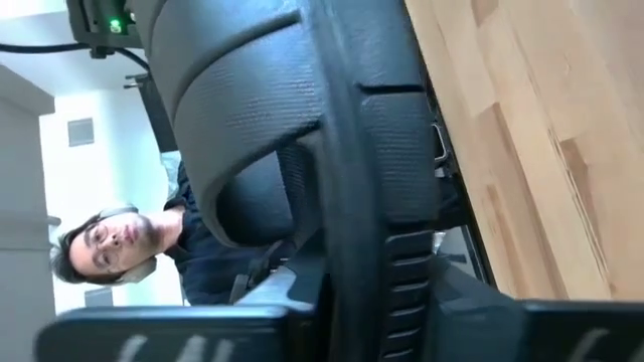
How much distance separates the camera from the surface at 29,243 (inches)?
83.8 in

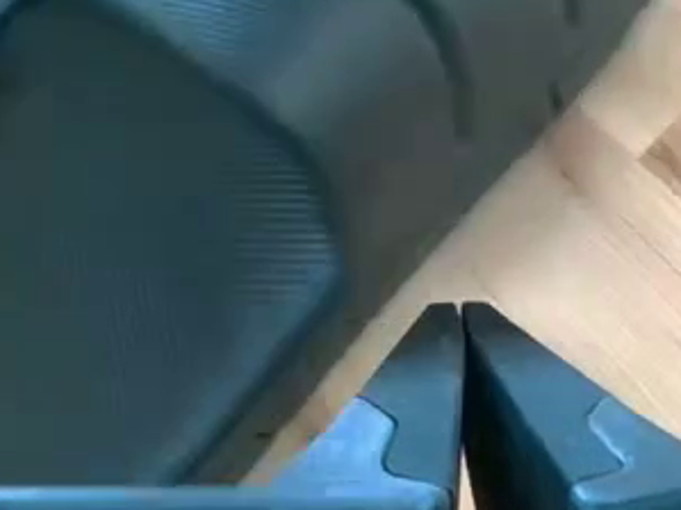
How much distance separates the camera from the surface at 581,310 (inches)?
5.1 in

